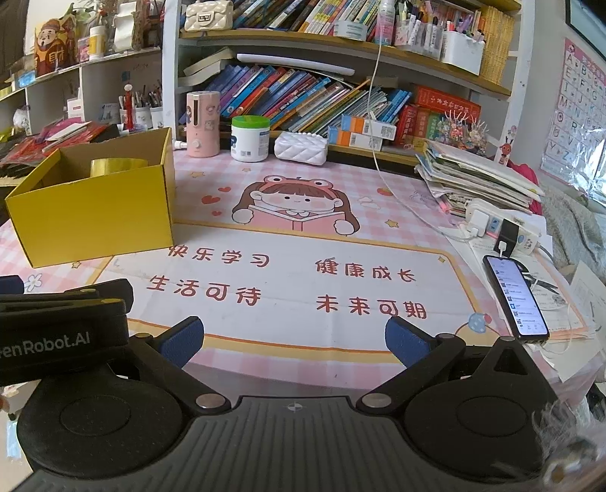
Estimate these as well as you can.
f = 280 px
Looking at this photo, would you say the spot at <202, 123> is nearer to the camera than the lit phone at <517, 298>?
No
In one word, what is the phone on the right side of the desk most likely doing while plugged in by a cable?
Charging
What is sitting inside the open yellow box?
A roll of yellow tape is inside the yellow box.
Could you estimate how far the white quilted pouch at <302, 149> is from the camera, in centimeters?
63 centimeters
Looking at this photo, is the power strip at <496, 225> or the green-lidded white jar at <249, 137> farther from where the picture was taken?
The green-lidded white jar
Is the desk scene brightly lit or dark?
Brightly lit
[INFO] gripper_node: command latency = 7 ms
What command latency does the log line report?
The log line reports a command latency of 7 ms.
